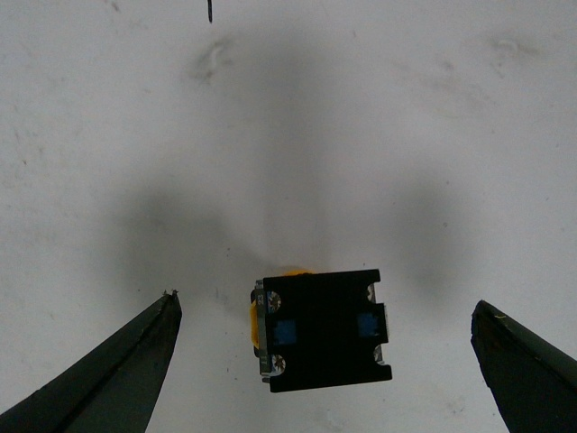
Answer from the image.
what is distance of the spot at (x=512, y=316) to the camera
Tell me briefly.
Close to 17.5 cm.
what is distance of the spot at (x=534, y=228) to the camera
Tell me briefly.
Close to 18.6 cm.
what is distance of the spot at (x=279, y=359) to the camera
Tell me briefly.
Close to 9.4 cm.
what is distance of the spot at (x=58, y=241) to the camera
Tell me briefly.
Close to 16.4 cm.
